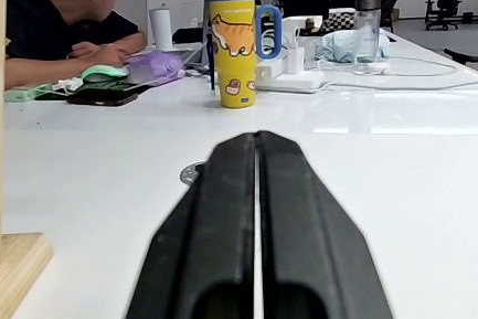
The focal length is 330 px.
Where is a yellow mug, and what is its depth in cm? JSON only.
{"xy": [235, 17], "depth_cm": 57.9}
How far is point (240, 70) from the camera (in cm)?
61.6
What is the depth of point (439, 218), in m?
0.299
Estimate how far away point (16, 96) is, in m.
0.771
